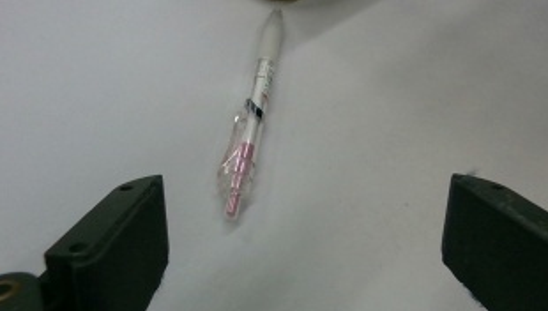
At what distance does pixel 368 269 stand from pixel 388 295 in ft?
0.042

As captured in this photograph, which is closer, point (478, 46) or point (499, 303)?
point (499, 303)

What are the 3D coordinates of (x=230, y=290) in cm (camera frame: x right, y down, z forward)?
(-1.7, 5.4, 15.1)

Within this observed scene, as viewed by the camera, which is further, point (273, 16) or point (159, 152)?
point (273, 16)

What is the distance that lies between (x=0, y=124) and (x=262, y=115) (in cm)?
12.8

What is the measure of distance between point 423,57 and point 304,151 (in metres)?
0.110

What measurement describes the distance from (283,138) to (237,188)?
41mm

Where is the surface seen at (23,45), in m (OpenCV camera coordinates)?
(-0.142, -0.062, 0.219)

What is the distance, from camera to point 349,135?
20.1 centimetres

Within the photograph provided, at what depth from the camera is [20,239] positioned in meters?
0.155

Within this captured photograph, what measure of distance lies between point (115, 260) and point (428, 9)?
273mm

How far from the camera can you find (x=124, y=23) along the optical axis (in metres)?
0.237

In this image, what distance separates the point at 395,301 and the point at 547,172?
0.379ft

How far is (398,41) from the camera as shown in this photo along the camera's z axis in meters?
0.249

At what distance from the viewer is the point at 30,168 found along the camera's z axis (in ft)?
0.571

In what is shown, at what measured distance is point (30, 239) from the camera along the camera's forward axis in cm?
15.5

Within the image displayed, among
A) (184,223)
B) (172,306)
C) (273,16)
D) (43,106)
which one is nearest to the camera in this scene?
(172,306)

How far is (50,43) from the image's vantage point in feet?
0.728

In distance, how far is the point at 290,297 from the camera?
151 millimetres

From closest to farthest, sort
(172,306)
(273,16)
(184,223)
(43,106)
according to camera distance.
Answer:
(172,306) → (184,223) → (43,106) → (273,16)

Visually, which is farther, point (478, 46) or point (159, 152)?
point (478, 46)

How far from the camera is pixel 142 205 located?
85mm

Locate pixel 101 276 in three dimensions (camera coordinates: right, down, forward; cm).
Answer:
(-3.0, 2.1, 6.6)
